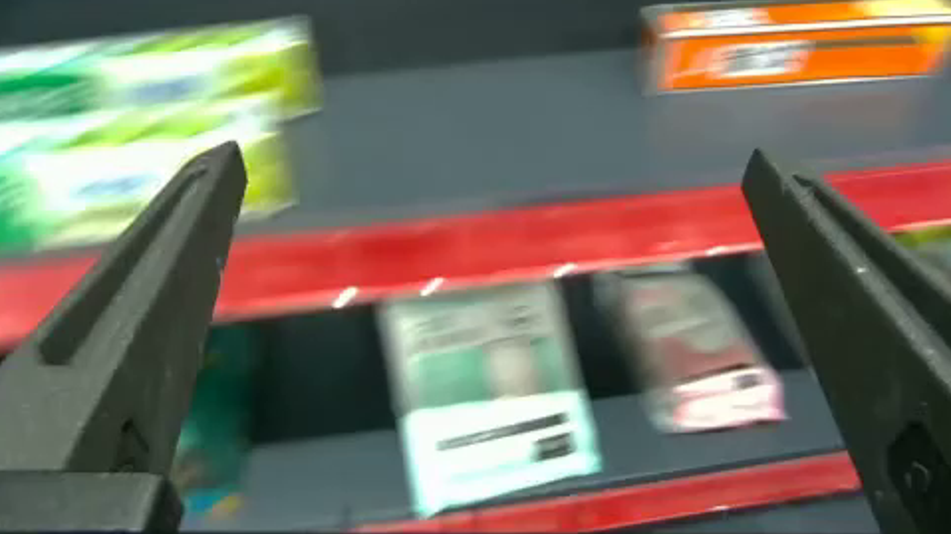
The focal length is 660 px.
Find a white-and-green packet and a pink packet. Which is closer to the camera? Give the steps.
White-and-green packet: at (481, 386), depth: about 65.1 cm
Pink packet: at (687, 348), depth: about 71.8 cm
Depths: 65.1 < 71.8
Closer: white-and-green packet
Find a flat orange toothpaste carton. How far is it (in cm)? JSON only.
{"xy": [807, 40], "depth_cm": 39.5}
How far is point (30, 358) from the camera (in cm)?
7.9
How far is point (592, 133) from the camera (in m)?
0.40
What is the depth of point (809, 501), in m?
0.67
